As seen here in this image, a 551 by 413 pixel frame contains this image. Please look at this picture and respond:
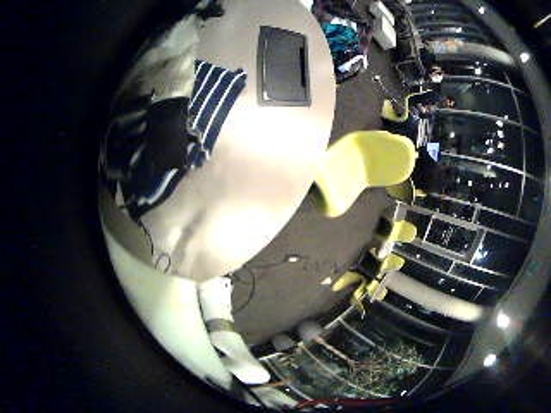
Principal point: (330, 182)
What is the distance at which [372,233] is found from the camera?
2.573 m

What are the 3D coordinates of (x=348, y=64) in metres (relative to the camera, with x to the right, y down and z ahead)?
(0.080, -0.524, 0.446)

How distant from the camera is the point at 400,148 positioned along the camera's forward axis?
756 millimetres

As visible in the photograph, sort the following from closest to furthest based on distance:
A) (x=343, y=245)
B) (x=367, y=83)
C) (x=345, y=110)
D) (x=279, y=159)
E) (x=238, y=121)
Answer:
(x=238, y=121), (x=279, y=159), (x=345, y=110), (x=367, y=83), (x=343, y=245)

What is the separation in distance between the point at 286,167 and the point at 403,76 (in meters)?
3.582

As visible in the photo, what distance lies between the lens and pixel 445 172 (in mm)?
1079

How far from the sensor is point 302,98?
0.279m

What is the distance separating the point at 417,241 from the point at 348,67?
152.98 inches

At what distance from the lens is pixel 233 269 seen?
23.1 cm

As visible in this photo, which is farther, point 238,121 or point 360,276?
point 360,276

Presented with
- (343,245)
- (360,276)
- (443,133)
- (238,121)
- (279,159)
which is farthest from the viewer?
(443,133)

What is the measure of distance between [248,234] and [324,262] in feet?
5.857

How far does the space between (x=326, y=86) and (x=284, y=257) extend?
1.495m

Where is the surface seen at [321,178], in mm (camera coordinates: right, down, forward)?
(-59, -23, 782)

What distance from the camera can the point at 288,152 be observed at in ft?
0.955

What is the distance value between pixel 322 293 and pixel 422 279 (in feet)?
13.917

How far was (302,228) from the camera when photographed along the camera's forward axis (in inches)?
51.69

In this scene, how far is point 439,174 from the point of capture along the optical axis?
3.605ft

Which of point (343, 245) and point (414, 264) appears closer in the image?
point (343, 245)

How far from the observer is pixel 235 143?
0.683 feet

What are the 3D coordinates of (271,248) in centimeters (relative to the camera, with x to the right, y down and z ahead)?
(-58.0, 64.9, 110.4)

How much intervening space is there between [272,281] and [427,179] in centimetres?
205.1

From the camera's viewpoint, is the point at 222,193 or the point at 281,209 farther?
the point at 281,209
